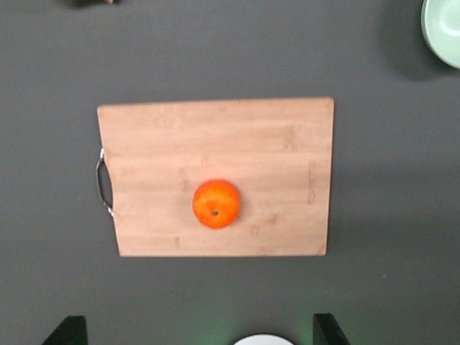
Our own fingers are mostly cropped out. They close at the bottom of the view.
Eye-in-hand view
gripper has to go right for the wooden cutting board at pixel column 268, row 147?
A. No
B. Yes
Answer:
B
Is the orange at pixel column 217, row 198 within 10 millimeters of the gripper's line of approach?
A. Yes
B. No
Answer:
B
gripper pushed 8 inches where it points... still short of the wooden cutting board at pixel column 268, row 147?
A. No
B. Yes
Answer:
B
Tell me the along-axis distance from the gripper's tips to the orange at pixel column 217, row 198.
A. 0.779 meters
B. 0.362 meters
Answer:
B
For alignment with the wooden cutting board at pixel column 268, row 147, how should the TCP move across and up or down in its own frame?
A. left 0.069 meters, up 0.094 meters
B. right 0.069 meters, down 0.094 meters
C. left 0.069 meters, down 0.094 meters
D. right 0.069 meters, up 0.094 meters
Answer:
D
